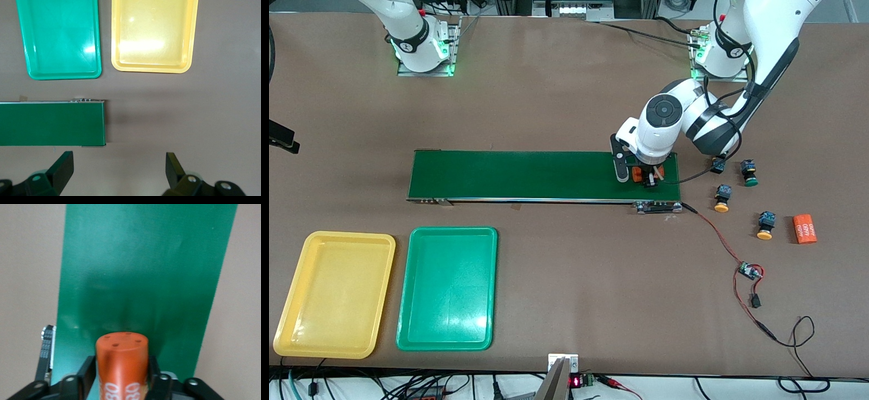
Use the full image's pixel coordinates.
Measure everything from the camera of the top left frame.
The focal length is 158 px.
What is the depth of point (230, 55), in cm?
53.8
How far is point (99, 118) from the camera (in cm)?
51.9
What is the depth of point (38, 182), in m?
0.100
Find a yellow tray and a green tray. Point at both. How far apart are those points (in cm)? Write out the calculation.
Yellow tray: pixel (153, 35), depth ≈ 52.6 cm
Green tray: pixel (59, 39), depth ≈ 53.2 cm
Offset in the image plane ≈ 31.9 cm
Depth offset = 53.2 - 52.6 = 0.6 cm
Distance = sqrt(offset in the image plane^2 + depth offset^2) = sqrt(31.9^2 + 0.6^2) = 31.9 cm
